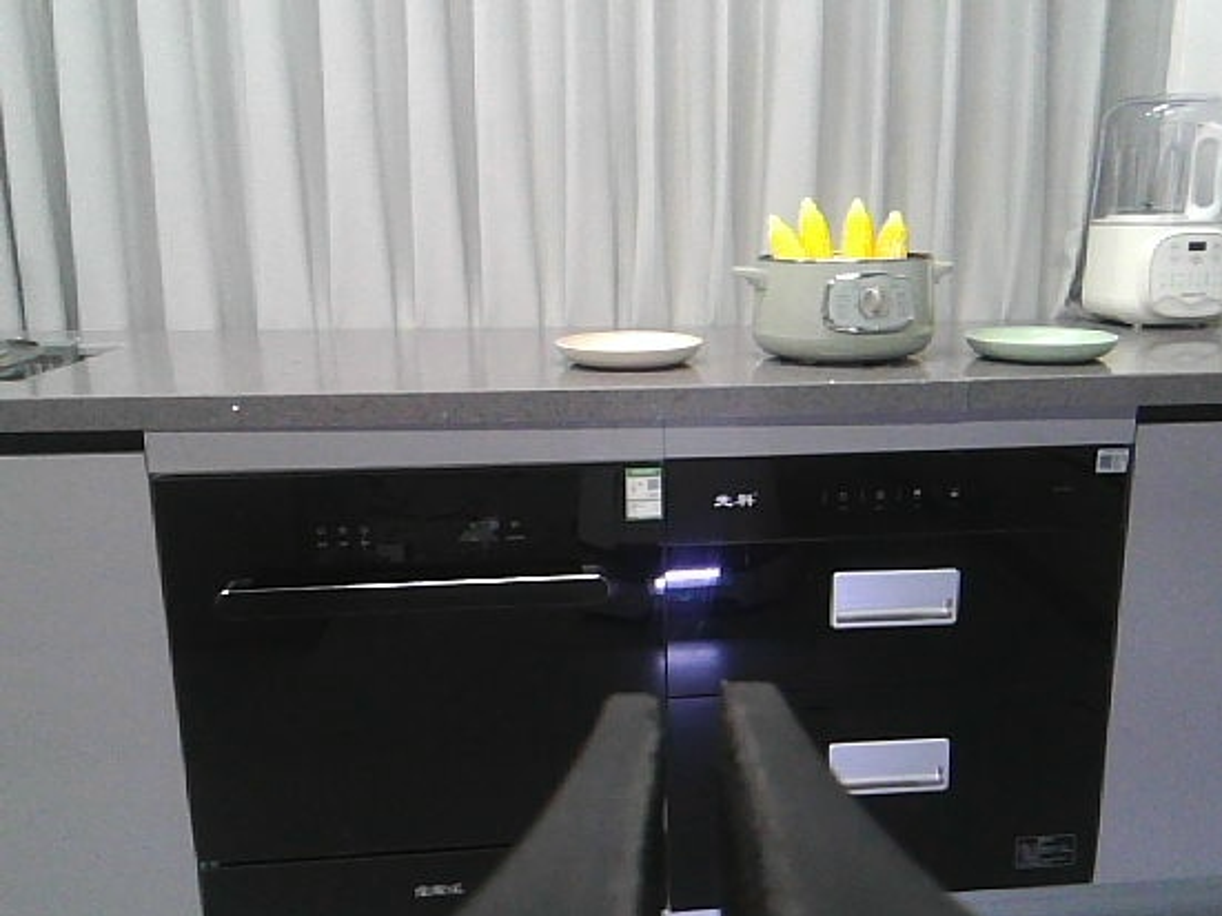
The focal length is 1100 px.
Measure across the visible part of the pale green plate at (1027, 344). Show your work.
True size ≈ 17.8 cm
Opposite edges: (970, 344), (1114, 344)
Apparent size = 1114 − 970 = 144 px
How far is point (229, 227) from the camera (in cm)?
186.0
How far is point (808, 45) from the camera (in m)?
1.803
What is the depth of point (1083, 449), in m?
1.376
